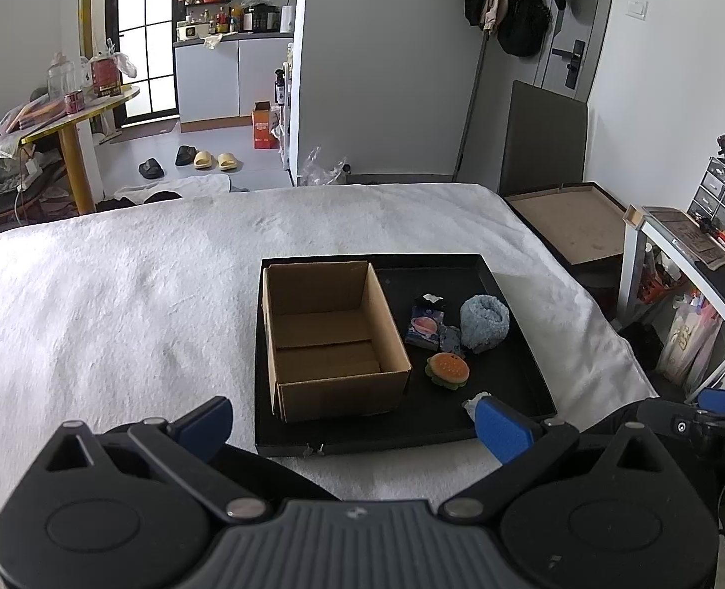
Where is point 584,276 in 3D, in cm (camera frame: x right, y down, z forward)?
(50.5, -4.5, 73.8)

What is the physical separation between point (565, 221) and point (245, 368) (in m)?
0.864

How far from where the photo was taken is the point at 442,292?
610mm

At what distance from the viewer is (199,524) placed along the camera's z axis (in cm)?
5.0

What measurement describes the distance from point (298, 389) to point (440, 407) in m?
0.193

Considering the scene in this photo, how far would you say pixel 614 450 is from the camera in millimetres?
68

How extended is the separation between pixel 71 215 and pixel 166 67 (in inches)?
80.10

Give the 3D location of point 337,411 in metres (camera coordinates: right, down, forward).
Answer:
(-0.028, 0.131, 0.403)

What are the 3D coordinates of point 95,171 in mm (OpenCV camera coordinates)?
(-1349, -643, 1456)

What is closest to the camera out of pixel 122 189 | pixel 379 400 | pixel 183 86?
pixel 379 400

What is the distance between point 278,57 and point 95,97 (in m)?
1.741

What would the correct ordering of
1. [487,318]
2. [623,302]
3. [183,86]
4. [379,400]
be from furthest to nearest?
[183,86] → [623,302] → [487,318] → [379,400]

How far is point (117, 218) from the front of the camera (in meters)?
0.714

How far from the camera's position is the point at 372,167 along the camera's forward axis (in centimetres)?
179.6

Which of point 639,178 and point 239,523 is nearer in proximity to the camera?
point 239,523

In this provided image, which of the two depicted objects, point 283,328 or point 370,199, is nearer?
point 283,328

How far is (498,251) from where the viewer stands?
0.736 meters

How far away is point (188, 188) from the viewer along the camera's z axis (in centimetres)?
164.3

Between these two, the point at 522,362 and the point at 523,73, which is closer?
the point at 522,362

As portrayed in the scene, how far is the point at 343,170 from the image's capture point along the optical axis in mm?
1716

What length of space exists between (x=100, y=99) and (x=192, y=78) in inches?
66.12

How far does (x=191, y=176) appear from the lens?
1.757 metres

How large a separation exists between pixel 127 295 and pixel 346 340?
391 mm
